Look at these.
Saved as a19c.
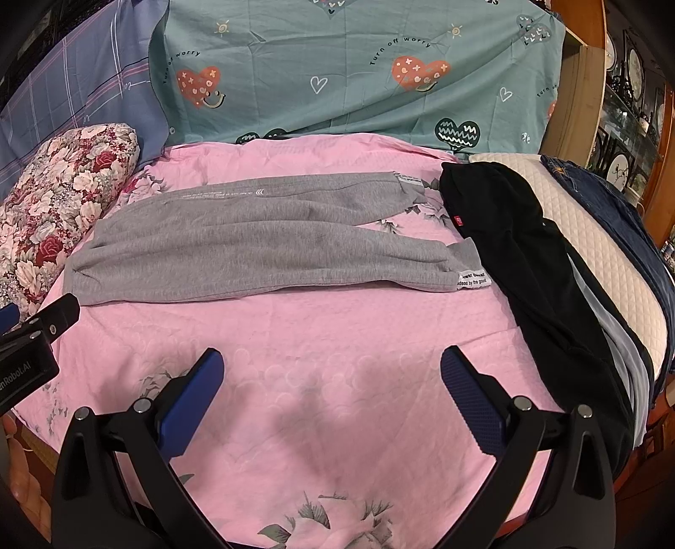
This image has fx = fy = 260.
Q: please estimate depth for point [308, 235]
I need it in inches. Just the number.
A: 14.3
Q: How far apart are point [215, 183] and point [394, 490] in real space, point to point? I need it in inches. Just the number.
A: 23.7
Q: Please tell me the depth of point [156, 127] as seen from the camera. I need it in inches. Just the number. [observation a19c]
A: 20.2
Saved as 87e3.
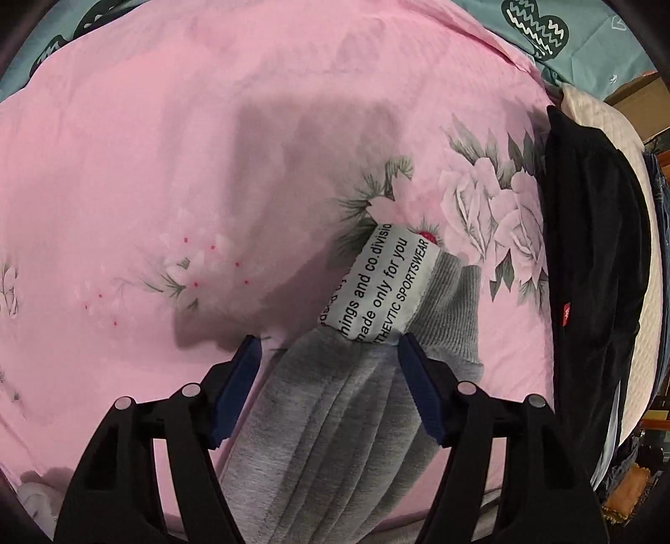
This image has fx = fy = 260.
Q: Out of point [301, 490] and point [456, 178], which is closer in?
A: point [301, 490]
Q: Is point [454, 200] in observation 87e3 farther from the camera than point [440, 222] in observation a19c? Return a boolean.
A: False
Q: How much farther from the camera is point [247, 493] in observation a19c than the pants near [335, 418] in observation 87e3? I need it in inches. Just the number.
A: 1.7
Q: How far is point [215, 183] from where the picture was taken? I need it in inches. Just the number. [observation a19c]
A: 19.8
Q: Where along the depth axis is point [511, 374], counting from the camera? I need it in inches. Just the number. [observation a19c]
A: 10.0
